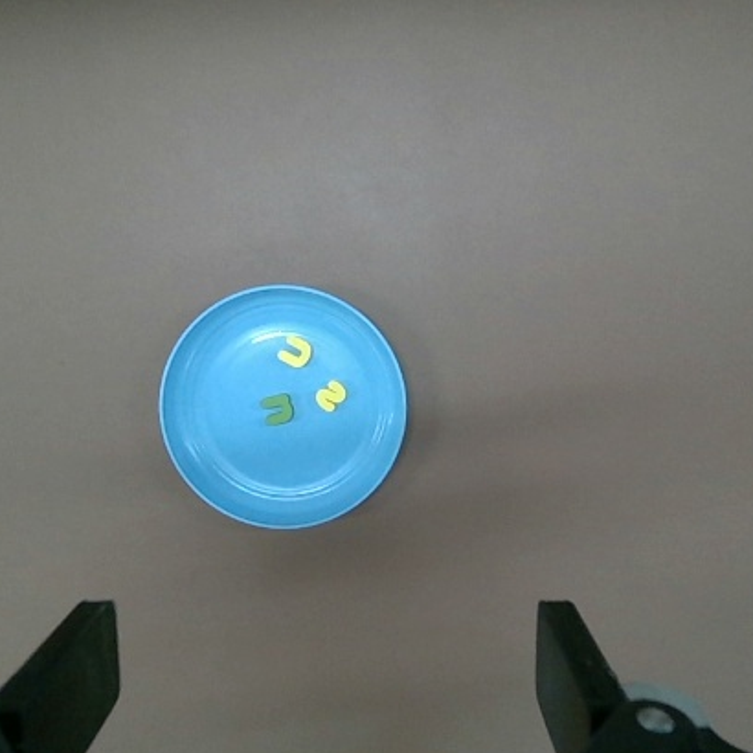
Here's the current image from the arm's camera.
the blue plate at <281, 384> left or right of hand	left
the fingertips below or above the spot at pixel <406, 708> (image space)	above
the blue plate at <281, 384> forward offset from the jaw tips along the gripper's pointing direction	17 inches
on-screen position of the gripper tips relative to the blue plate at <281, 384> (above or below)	below
